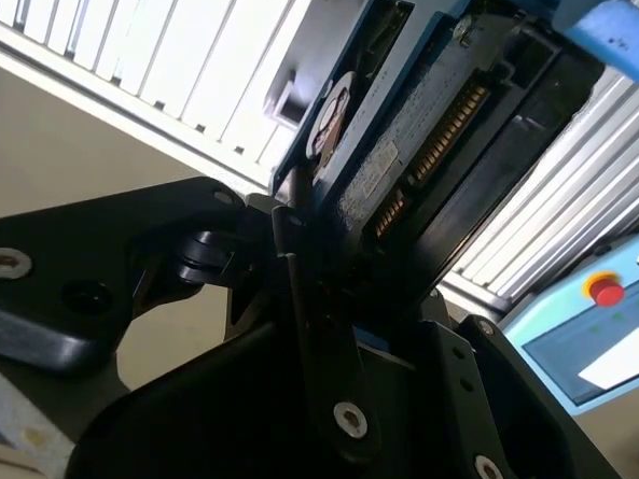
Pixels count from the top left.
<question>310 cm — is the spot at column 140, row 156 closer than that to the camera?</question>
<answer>Yes.</answer>
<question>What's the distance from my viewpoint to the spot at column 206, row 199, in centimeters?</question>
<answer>Around 10.6 cm.</answer>
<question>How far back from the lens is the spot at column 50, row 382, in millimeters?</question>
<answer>Depth: 62 mm.</answer>
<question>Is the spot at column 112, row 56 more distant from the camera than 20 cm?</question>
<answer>Yes.</answer>
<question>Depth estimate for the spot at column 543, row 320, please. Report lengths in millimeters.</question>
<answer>The spot at column 543, row 320 sits about 468 mm away.</answer>
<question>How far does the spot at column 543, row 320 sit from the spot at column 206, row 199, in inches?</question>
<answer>18.3 in</answer>
